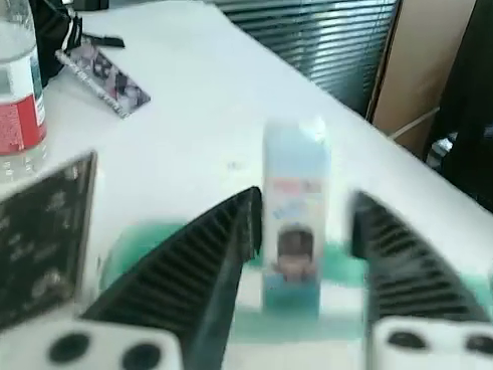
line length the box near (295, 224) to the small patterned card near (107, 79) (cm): 41
